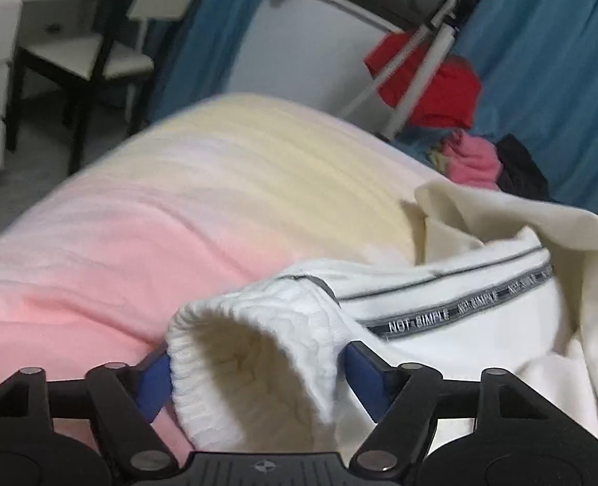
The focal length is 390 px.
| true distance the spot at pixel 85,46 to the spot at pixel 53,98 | 633 millimetres |
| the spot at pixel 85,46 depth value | 1141 millimetres |
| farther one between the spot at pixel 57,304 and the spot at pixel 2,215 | The spot at pixel 2,215 |
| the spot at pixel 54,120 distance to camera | 1456 millimetres |
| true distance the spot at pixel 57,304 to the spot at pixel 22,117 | 1735 millimetres |
